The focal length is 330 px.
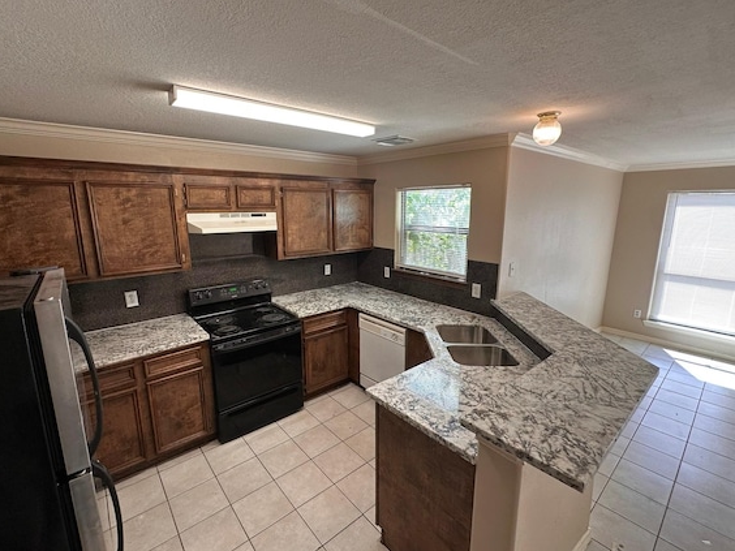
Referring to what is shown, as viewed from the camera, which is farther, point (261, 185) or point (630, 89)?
point (261, 185)

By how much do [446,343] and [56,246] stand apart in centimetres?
274

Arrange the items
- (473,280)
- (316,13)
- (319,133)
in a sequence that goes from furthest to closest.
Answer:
(473,280), (319,133), (316,13)

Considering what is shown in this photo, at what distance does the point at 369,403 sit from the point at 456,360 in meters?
1.17

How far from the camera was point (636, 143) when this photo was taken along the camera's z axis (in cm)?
302

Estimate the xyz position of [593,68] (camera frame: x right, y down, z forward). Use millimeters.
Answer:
(918, -844, 1349)

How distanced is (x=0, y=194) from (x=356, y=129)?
2.19 m

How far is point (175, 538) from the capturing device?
6.31 ft

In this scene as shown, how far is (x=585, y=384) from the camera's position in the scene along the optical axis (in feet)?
4.28

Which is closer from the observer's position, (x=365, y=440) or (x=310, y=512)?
(x=310, y=512)

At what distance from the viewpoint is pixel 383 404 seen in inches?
64.3

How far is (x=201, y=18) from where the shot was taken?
96 centimetres

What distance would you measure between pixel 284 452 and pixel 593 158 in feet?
14.2

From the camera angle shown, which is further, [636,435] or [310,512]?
[636,435]

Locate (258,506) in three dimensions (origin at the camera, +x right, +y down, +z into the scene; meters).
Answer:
(-0.70, 1.48, 2.13)

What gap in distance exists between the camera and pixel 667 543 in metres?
1.96

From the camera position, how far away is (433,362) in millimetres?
2105

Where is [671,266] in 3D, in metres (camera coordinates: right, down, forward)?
(3.99, -0.12, 4.43)

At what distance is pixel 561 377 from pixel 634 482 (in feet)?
5.93

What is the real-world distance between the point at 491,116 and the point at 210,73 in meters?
1.63

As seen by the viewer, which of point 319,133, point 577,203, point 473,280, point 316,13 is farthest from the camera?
point 577,203

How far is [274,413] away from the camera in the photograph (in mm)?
2914

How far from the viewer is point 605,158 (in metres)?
3.88
